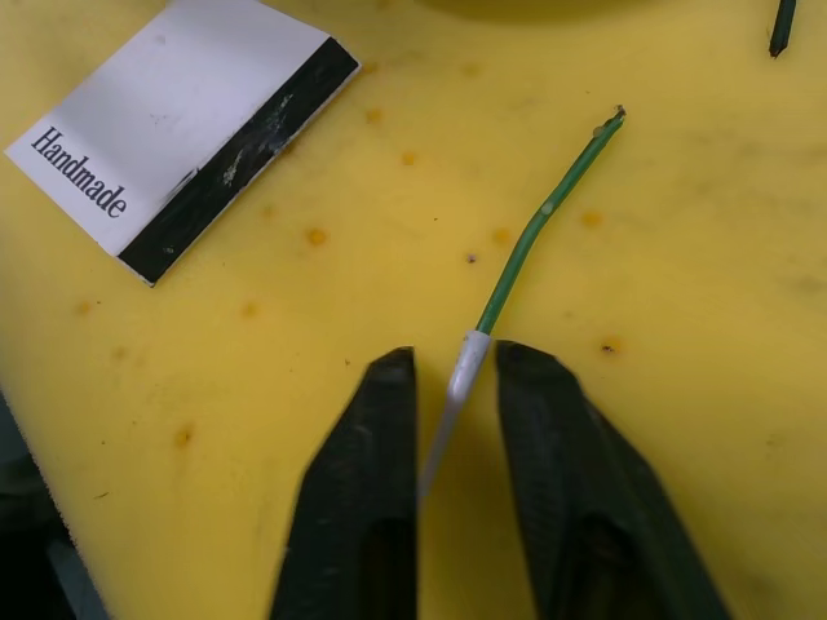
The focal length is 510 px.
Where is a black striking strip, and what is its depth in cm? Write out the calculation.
Position in the image: (216, 184)
Opposite edges: (134, 270), (344, 49)
Size in pixels = sqrt((344 - 134)^2 + (270 - 49)^2) = 305 px
True size ≈ 8.2 cm
Distance from the camera = focal length * true size / size in pixels = 510 * 8.2 / 305 = 13.7 cm
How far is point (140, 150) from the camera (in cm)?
13.5
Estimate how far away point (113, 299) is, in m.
0.128
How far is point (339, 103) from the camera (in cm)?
13.9
